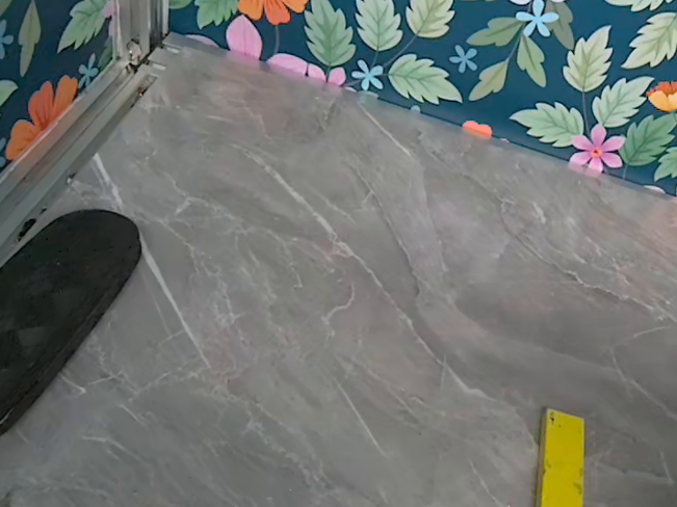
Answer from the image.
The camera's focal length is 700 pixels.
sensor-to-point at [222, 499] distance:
45.3cm
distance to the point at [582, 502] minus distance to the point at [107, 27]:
-26.4cm
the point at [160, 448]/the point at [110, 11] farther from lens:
the point at [110, 11]
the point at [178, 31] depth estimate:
75.7cm
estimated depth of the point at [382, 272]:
57.1cm
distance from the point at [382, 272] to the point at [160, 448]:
19.0cm
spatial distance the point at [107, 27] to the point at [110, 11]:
1.4cm
